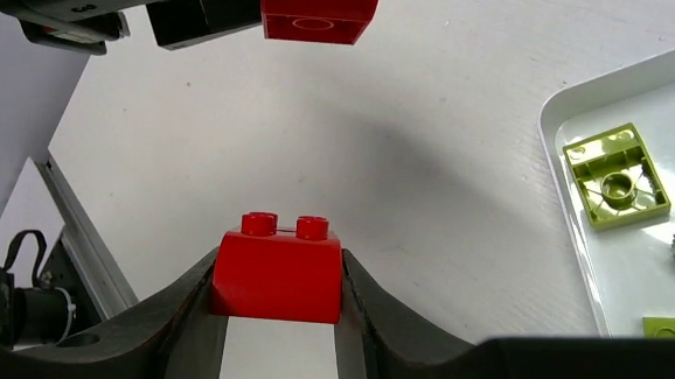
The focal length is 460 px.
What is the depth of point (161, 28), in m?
0.177
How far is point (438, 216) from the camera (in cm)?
28.7
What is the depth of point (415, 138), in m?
0.306
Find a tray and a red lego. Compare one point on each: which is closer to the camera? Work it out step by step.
Tray: at (626, 262), depth: about 22.1 cm
Red lego: at (276, 272), depth: about 11.8 cm
Compare the depths: 11.8 < 22.1
Closer: red lego
